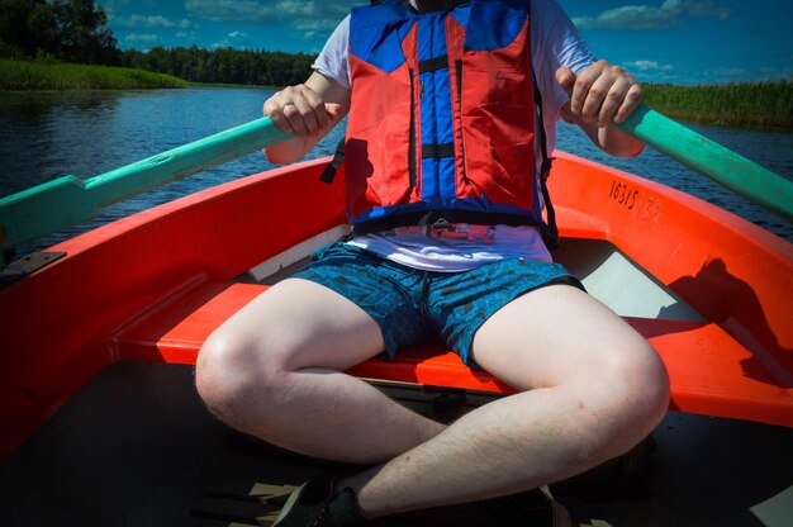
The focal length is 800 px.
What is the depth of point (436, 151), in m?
1.562
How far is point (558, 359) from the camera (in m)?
1.225
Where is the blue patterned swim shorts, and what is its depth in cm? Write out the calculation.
Pixel: (428, 293)
Opposite edges: (294, 275), (583, 288)
Apparent size = sqrt((583 - 294)^2 + (288 - 275)^2) = 289 px
Physical size ≈ 52.0 cm
Depth = focal length * physical size / apparent size = 800 * 52.0 / 289 = 143.9 cm
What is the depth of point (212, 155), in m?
1.526
